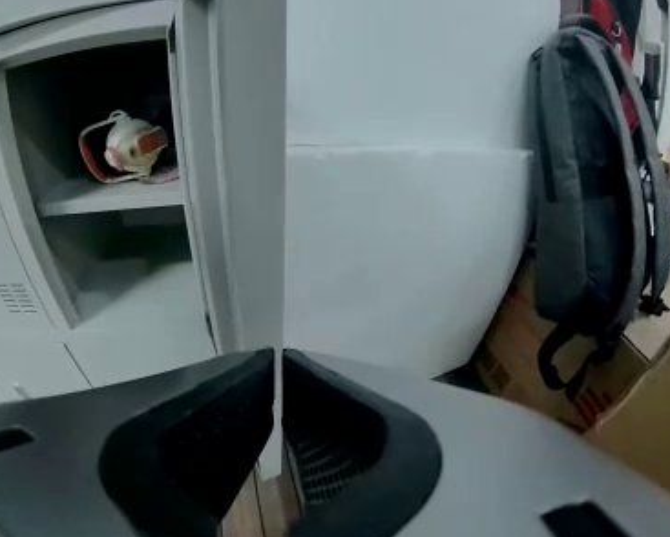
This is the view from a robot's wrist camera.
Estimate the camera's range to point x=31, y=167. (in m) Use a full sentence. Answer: The z-distance from the camera to point x=31, y=167 is 0.239 m.
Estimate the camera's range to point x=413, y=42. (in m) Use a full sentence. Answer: The z-distance from the camera to point x=413, y=42 is 0.252 m.
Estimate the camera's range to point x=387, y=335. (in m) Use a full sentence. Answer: The z-distance from the camera to point x=387, y=335 is 0.485 m.
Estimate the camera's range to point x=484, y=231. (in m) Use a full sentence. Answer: The z-distance from the camera to point x=484, y=231 is 0.416 m.
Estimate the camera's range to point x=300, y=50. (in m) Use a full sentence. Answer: The z-distance from the camera to point x=300, y=50 is 0.226 m.
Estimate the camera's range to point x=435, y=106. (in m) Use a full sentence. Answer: The z-distance from the camera to point x=435, y=106 is 0.304 m.
